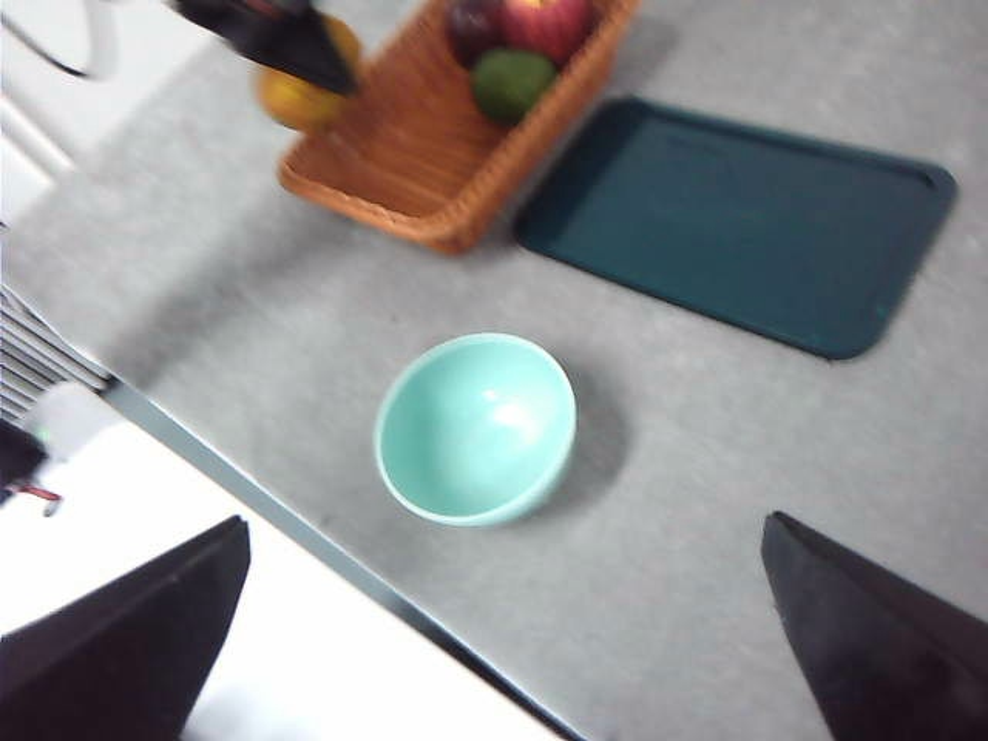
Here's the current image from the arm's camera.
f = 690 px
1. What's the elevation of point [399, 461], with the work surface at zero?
Its height is 1.6 inches.
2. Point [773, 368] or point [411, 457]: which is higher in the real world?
Point [411, 457] is higher.
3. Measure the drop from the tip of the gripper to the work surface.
The tips are 11.0 inches up.
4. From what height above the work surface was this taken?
The camera is at 15.6 inches.
